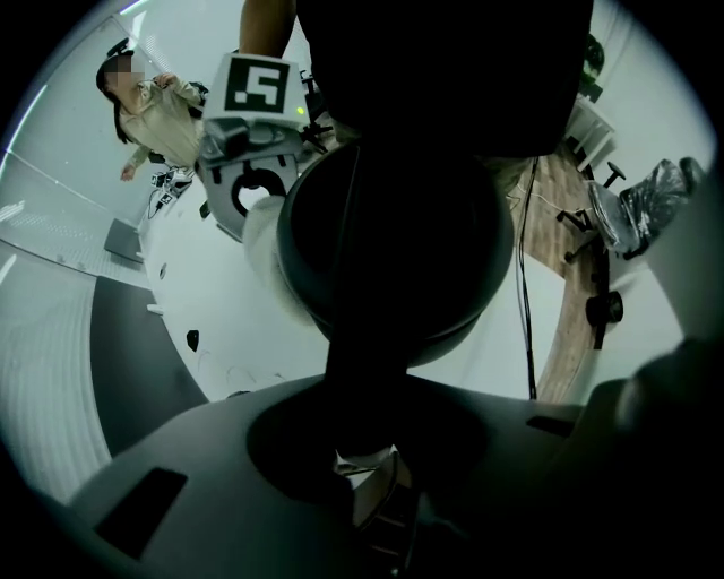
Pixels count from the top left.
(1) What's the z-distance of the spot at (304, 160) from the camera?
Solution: The spot at (304, 160) sits about 149 centimeters away.
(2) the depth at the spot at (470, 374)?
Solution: It's 22 centimeters away.
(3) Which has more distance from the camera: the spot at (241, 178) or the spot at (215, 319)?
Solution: It would be the spot at (215, 319).
